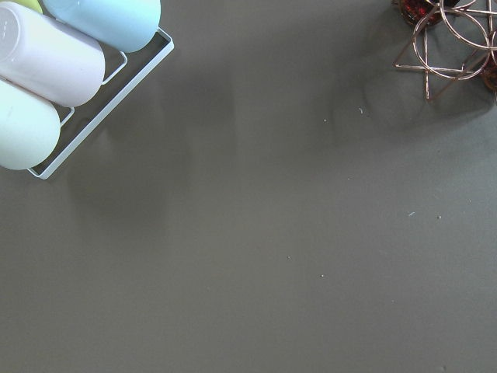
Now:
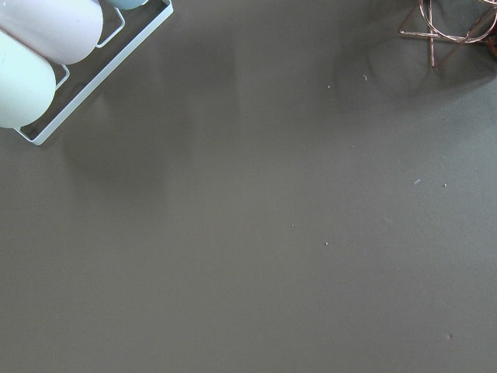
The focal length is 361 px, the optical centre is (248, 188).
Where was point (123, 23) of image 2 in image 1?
[125, 60]
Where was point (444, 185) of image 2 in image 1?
[439, 217]
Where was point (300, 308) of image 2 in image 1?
[296, 339]
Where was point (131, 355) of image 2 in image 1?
out of view
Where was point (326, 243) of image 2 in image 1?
[321, 275]
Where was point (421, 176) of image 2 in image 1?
[415, 208]
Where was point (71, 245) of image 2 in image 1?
[75, 275]
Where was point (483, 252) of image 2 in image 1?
[477, 284]
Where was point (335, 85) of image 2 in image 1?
[331, 118]
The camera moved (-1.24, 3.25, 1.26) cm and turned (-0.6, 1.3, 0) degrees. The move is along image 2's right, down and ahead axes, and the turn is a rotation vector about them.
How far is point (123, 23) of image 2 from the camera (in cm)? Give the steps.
In image 1: (125, 60)
Lens distortion: small
Corrected for the turn = (125, 60) rotated by (0.6, -1.3, 0) degrees = (115, 55)
Disparity in y = 55 - 23 = 32 px
Pixels from centre = 55 - 188 = -133 px
Depth = (focal length * move down - pixels from centre * move ahead) / disparity = (361 * 3.25 - (-133) * 1.26) / 32 = (1173.25 - (-167.58)) / 32 = 1340.83 / 32 = 41.9 cm
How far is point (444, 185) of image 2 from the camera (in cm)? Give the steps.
In image 1: (439, 217)
Lens distortion: small
Corrected for the turn = (439, 217) rotated by (0.6, -1.3, 0) degrees = (428, 213)
Disparity in y = 213 - 185 = 28 px
Pixels from centre = 213 - 188 = 25 px
Depth = (focal length * move down - pixels from centre * move ahead) / disparity = (361 * 3.25 - 25 * 1.26) / 28 = (1173.25 - 31.5) / 28 = 1141.75 / 28 = 40.8 cm
